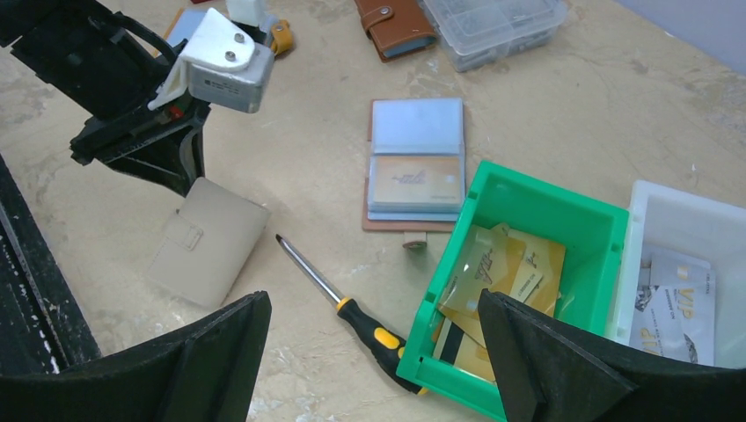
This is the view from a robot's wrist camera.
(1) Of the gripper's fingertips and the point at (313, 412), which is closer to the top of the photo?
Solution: the gripper's fingertips
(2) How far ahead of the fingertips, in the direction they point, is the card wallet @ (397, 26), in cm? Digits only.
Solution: 39.4
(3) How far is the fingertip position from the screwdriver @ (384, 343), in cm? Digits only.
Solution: 18.4
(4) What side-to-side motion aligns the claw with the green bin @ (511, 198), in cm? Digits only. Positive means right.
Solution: 11.3
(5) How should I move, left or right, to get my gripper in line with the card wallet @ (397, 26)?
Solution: right
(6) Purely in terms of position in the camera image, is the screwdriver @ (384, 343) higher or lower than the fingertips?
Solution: lower
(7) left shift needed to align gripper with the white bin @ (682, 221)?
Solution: no
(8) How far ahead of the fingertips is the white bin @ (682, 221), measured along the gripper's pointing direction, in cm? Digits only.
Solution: 12.4
